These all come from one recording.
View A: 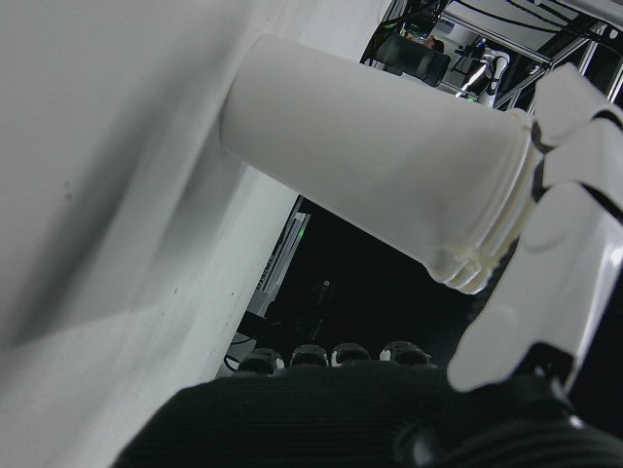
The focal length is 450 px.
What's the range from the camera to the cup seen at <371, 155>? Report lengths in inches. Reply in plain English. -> It's roughly 6.4 inches from the lens.
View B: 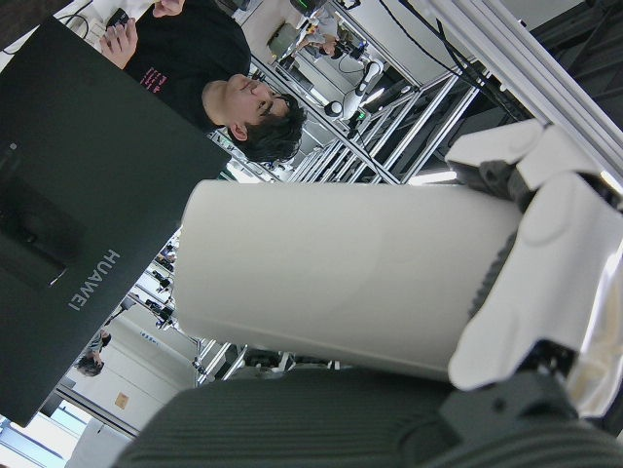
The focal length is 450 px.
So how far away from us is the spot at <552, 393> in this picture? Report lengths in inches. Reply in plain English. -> About 2.7 inches.
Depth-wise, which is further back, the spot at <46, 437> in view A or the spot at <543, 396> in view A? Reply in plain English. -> The spot at <46, 437> in view A is farther.
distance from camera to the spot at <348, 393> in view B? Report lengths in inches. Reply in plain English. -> 3.7 inches or so.
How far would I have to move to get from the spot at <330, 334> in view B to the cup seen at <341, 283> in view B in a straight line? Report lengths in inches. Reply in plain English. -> That's roughly 0.6 inches.
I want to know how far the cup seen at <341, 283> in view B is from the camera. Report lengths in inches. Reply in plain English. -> I'd estimate 4.6 inches.
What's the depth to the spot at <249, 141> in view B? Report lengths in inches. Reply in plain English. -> Around 50.3 inches.
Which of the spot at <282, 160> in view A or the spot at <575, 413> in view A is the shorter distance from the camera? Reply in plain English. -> The spot at <575, 413> in view A is closer to the camera.
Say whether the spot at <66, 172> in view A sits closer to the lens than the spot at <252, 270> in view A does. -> Yes.
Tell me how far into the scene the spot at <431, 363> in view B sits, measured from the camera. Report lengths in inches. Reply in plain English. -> Roughly 4.5 inches from the viewpoint.
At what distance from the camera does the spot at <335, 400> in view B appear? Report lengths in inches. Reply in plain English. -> Close to 3.6 inches.
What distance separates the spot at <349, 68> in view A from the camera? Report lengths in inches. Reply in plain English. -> Somewhere near 6.9 inches.
